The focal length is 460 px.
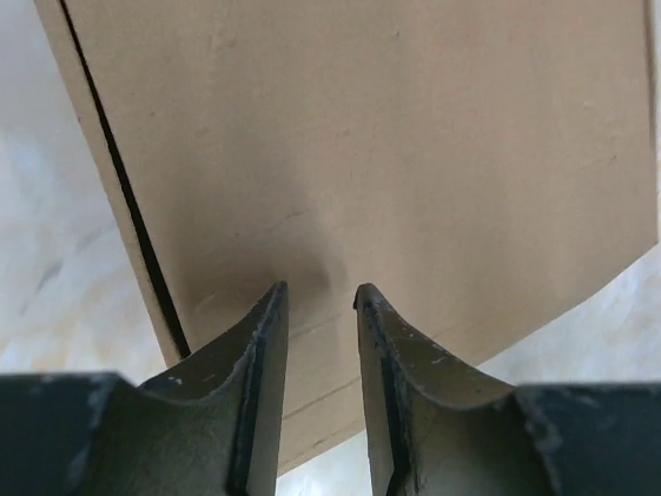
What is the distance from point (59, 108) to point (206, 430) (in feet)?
0.527

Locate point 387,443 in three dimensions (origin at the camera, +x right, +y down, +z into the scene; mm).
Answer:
(10, 34, 81)

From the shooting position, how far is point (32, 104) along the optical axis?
16.1 centimetres

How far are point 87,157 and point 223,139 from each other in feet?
0.207

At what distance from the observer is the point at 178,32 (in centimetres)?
13.2

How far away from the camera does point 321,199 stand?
0.534ft

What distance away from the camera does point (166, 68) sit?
0.441ft

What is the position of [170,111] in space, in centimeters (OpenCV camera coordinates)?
(-4.9, -4.2, 13.8)

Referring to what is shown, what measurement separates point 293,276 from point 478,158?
9.3 centimetres

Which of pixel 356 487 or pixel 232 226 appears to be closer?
pixel 232 226

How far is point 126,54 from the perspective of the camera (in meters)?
0.129

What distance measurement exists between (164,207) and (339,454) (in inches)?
6.92

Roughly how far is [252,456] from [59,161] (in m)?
0.144

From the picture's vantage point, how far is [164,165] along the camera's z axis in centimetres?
14.0

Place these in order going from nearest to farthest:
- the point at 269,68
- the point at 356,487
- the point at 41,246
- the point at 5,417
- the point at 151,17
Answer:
the point at 5,417
the point at 151,17
the point at 269,68
the point at 41,246
the point at 356,487

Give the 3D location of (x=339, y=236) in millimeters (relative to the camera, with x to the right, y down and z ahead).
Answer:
(3, -4, 168)

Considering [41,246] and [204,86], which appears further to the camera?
[41,246]

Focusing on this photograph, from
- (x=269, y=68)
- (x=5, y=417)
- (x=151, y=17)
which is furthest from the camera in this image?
(x=269, y=68)

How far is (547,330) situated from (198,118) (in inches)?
10.87

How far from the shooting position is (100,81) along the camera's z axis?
0.418ft

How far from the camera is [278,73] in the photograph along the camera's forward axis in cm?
15.0

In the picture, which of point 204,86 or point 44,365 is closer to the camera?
point 204,86

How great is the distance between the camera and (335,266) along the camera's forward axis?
0.170m
